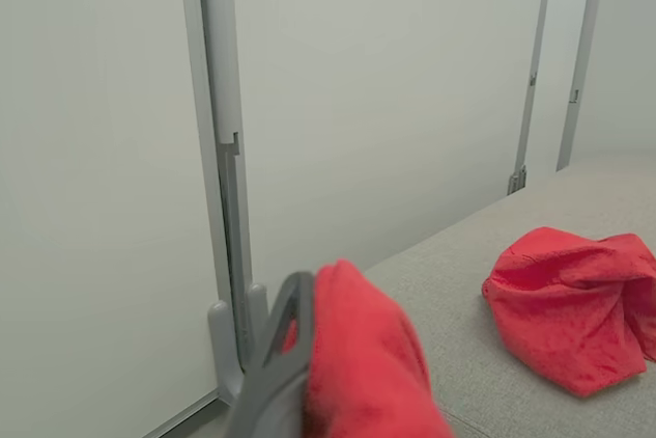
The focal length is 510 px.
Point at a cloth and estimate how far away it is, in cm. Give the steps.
Location: (577, 299)
Edge pixels: (519, 239), (645, 365)
Apparent size = √((645 - 519)² + (365 - 239)²) = 178 px
Real size ≈ 15.8 cm
Distance from the camera = focal length · real size / apparent size = 510 · 15.8 / 178 = 45.3 cm
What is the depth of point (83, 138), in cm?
57.3
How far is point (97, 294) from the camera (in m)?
0.64
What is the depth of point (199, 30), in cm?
65.0
